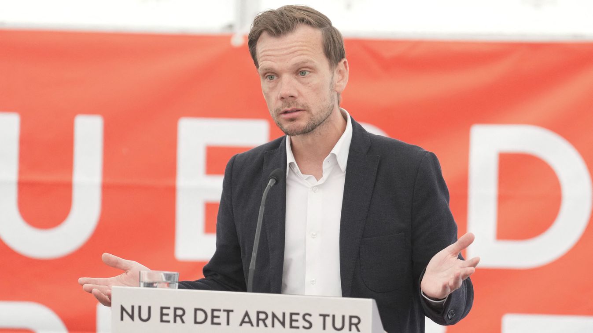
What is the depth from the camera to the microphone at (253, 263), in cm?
517.4
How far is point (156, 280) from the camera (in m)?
5.08
